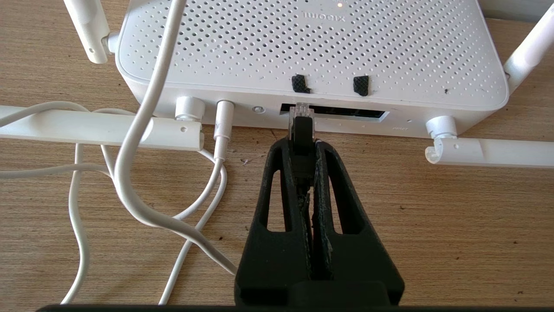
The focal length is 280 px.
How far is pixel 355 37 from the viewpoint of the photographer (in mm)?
145

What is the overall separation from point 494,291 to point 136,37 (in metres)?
0.218

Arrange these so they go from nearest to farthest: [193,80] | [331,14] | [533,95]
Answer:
[193,80], [331,14], [533,95]

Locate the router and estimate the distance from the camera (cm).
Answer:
[312,47], 14.0 cm

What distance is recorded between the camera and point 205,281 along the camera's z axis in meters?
0.128

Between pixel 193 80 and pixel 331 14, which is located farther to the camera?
pixel 331 14

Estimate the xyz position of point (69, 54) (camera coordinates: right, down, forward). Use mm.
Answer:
(-126, -64, 166)

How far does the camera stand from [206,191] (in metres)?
0.129

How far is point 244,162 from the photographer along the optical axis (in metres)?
0.151

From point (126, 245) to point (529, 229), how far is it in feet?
0.697

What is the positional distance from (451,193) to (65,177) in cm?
20.7

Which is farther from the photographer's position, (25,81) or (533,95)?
(533,95)

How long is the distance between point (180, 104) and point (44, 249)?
9.0cm

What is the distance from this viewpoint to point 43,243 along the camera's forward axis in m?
0.126

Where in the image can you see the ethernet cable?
[301, 125]

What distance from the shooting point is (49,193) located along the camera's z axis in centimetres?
13.5

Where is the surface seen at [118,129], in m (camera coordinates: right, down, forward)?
(-0.075, -0.014, 0.129)

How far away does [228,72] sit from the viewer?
0.430 feet

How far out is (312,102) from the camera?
0.449 feet
